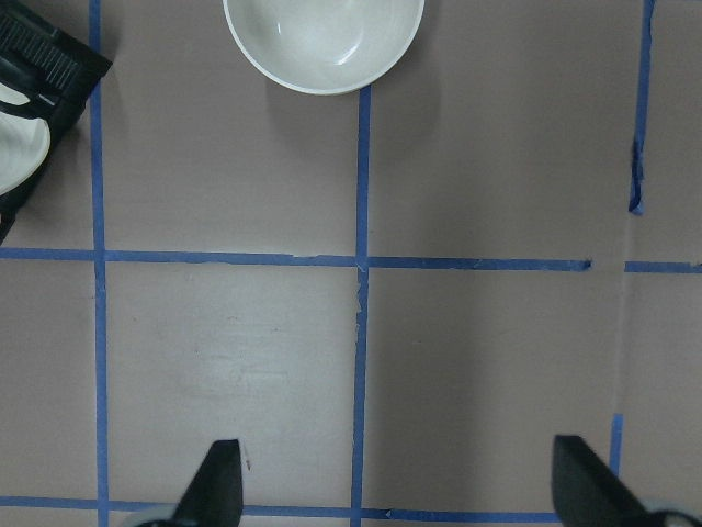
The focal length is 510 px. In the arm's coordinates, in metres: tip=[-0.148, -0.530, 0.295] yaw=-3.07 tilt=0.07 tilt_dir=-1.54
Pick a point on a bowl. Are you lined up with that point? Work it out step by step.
Bowl: pixel (324, 33)
Where the gripper would land: (369, 313)
Error right in the picture ≈ -0.035 m
Error up in the picture ≈ 0.244 m
Picture right, in the arm's axes = (cos(yaw), sin(yaw)) = (cos(-3.07), sin(-3.07)) = (-0.997, -0.072)
Picture up, in the arm's axes = (-sin(yaw), cos(yaw)) = (0.072, -0.997)
Move = error right * picture right + error up * picture up = -0.035 * (-0.997, -0.072) + 0.244 * (0.072, -0.997) = (0.052, -0.241) m
Target = tip + move = (-0.148, -0.530) + (0.052, -0.241) = (-0.096, -0.771) m
Length of the move = sqrt(0.052^2 + (-0.241)^2) = 0.247 m
Lined up (within 0.02 m)? 0.247 >= 0.02, so no
